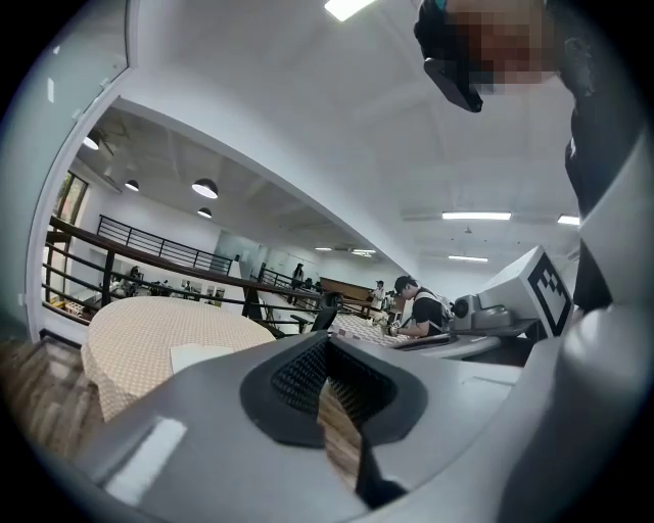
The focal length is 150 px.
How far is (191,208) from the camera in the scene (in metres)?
5.015

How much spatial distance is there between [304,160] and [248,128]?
80.0 centimetres

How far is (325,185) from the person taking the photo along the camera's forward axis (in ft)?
6.992

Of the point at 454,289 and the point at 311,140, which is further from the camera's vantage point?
the point at 454,289

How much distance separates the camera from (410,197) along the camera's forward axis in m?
3.478

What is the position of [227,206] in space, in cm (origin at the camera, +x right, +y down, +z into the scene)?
(-434.7, -230.9, 593.3)

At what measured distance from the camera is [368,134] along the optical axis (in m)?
2.208

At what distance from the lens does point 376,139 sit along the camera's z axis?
7.425 feet

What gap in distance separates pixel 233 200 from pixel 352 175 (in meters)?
5.816

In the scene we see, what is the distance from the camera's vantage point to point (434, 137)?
1.812m

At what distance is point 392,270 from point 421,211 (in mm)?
3280

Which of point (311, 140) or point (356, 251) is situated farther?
point (356, 251)

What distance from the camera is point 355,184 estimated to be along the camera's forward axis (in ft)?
8.806

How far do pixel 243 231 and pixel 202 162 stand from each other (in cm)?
352.1

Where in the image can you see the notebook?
(211, 354)

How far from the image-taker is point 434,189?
291.7 centimetres

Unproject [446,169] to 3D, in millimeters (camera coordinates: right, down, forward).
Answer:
(2351, -1765, 2299)

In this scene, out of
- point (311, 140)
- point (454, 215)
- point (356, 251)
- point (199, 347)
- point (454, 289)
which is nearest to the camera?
point (199, 347)
